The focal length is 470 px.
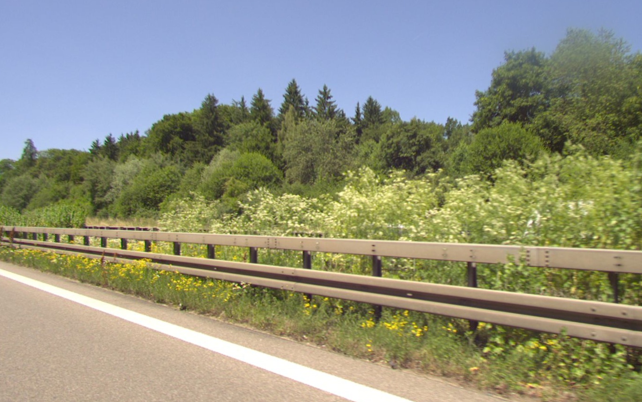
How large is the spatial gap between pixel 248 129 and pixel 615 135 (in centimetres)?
5591

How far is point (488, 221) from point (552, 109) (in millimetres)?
40243

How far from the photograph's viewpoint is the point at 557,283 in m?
5.01

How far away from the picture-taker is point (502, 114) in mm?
41167

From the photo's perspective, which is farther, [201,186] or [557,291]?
[201,186]

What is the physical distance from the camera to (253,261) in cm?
960

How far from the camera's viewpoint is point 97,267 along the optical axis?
11.1 m

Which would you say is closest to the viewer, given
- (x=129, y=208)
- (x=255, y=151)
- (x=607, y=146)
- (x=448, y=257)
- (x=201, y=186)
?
(x=448, y=257)

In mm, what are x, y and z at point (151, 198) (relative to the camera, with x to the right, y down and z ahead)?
(-27848, -390, 80194)

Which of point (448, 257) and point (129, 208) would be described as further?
point (129, 208)

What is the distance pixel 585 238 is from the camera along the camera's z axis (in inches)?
205

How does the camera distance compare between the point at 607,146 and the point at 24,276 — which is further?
the point at 607,146

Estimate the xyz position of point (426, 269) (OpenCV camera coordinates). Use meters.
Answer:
(1.58, 1.00, 6.92)

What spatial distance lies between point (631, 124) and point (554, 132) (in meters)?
5.56

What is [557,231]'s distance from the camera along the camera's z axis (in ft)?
15.5

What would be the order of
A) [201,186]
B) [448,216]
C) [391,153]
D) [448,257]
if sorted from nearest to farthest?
[448,257] < [448,216] < [391,153] < [201,186]

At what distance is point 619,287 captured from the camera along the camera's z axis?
408 cm

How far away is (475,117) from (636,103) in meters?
14.7

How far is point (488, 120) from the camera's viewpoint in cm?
4572

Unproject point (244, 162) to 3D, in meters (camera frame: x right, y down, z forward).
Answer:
(-10.02, -4.97, 63.66)

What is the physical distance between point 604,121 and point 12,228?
1561 inches

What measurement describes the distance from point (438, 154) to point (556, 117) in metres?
17.4

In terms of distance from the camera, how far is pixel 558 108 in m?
39.1
